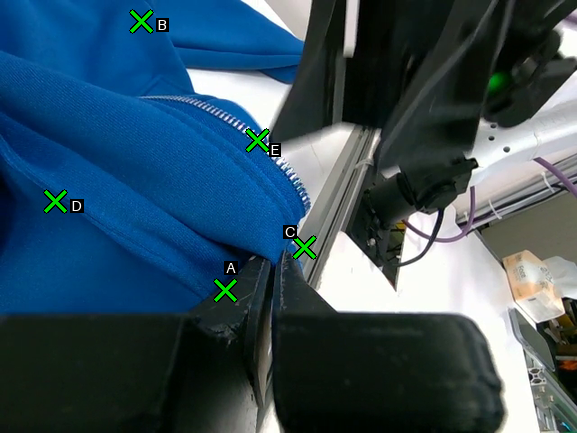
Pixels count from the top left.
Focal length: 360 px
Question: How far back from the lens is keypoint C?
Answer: 39.5 centimeters

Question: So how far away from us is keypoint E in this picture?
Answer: 14.3 centimeters

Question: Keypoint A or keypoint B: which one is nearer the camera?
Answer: keypoint A

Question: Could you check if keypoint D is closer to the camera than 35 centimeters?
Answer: yes

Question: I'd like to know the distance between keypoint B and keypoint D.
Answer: 25.9 centimeters

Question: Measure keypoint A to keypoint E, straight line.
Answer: 6.8 centimeters

